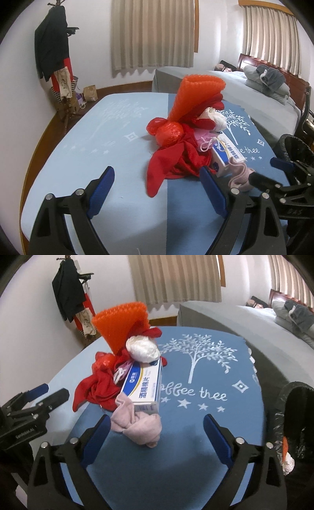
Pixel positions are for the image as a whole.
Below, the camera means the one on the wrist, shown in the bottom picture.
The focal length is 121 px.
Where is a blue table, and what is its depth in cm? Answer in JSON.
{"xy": [186, 454], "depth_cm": 12.1}
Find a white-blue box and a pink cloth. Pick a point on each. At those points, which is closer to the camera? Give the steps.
White-blue box: at (143, 388), depth ≈ 16.6 cm
Pink cloth: at (137, 425), depth ≈ 12.3 cm
Compare the depths: 12.3 < 16.6
Closer: pink cloth
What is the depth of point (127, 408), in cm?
12.9
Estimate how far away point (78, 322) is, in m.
1.007
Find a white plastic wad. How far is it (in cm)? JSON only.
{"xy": [143, 349], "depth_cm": 17.7}
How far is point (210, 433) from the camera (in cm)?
9.5
